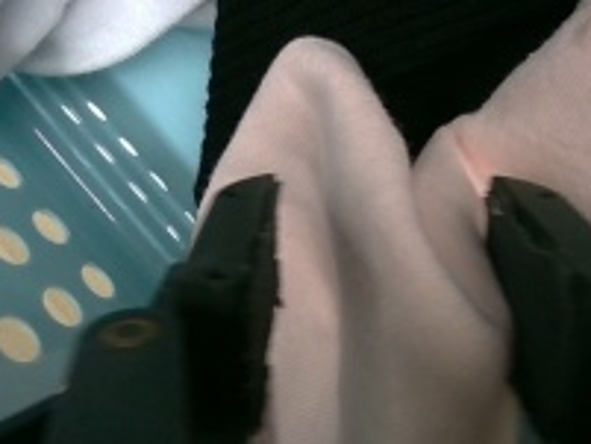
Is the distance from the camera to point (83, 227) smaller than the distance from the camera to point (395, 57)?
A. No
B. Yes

A

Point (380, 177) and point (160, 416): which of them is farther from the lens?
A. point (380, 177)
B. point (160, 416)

A

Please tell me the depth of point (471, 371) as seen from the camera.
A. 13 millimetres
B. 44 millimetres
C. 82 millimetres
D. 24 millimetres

C

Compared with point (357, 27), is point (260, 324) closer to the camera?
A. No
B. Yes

B

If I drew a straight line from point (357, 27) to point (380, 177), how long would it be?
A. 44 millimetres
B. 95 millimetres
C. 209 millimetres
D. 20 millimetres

A

